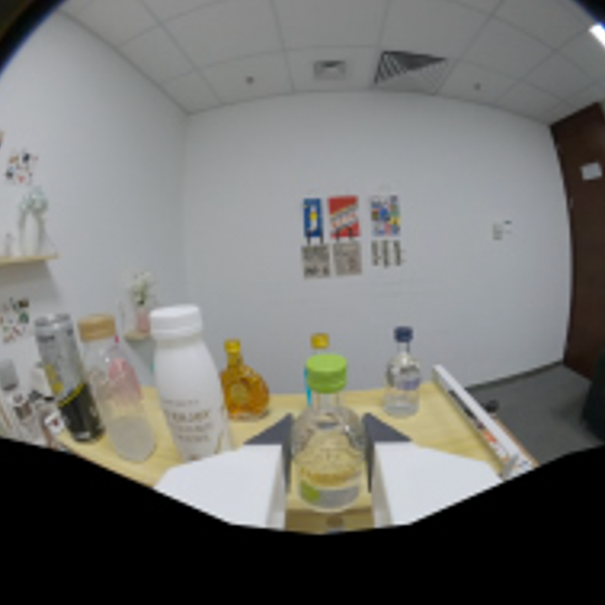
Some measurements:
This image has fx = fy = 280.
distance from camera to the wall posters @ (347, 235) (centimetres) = 192
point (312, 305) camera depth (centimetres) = 201
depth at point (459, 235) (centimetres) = 184
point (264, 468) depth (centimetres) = 8
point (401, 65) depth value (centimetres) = 132
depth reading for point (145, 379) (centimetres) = 141
